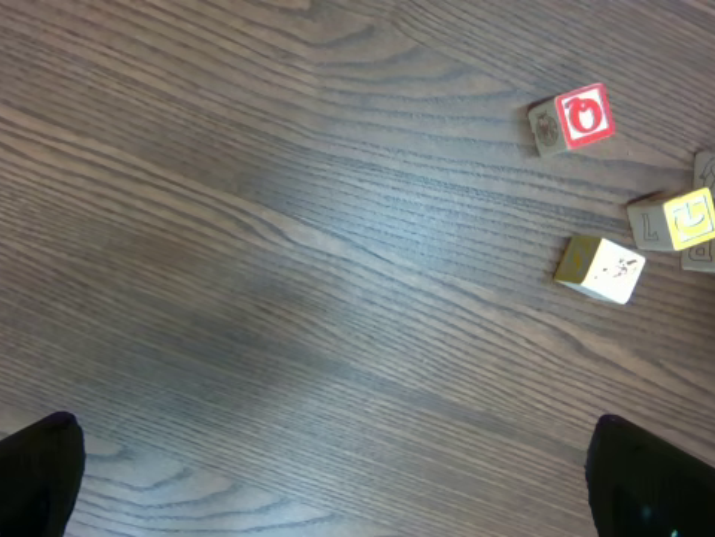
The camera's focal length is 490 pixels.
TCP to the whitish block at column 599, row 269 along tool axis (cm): 17.4
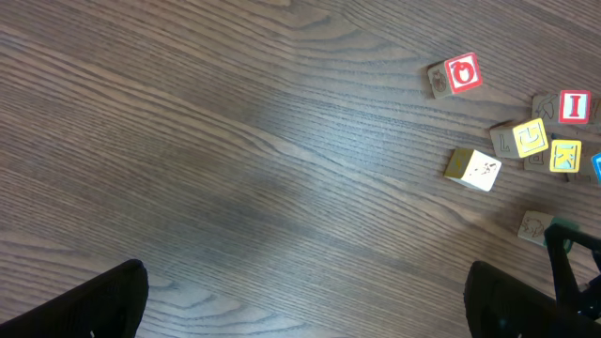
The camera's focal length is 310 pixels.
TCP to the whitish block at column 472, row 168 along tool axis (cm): 17.5
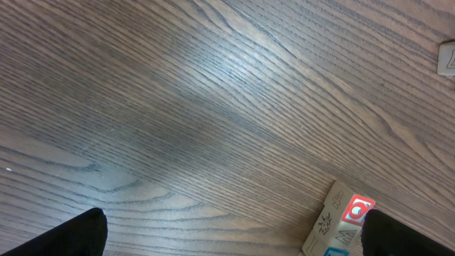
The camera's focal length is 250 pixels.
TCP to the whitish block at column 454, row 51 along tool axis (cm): 17.0
